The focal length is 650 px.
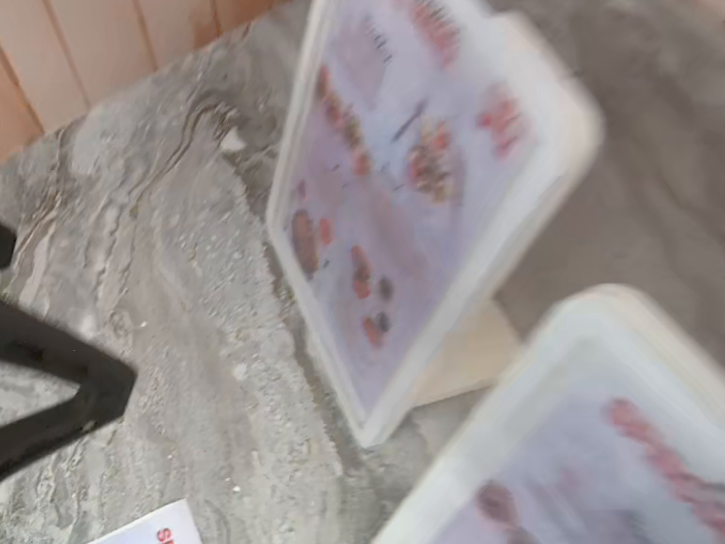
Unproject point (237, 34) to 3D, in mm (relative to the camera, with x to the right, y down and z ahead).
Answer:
(-107, -182, 551)

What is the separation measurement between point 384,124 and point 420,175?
33 millimetres

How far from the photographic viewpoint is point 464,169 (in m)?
0.271

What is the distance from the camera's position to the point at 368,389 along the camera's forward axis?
361 millimetres

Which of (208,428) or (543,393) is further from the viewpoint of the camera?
(208,428)

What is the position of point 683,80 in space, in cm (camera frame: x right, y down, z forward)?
(19.7, -11.2, 50.8)

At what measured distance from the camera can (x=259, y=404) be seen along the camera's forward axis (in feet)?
1.280

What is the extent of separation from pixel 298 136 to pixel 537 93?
18.3cm

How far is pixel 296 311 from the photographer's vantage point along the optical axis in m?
0.421

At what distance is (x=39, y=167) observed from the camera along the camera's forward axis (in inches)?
19.23

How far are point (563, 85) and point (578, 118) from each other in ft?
0.038

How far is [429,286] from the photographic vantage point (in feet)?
0.989

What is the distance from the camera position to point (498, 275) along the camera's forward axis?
0.891ft

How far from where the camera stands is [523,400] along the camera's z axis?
22.9cm

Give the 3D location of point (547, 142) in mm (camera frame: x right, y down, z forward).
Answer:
(54, -37, 235)

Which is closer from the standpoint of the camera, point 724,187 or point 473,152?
point 473,152

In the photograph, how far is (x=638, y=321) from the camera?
194mm

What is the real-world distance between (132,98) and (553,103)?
38.8cm

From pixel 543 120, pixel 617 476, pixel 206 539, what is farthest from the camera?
pixel 206 539

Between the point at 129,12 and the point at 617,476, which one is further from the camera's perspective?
the point at 129,12

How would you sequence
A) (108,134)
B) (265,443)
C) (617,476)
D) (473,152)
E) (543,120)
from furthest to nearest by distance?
(108,134) > (265,443) > (473,152) > (543,120) > (617,476)

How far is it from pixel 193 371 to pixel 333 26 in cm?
20.2

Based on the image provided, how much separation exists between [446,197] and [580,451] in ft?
0.357
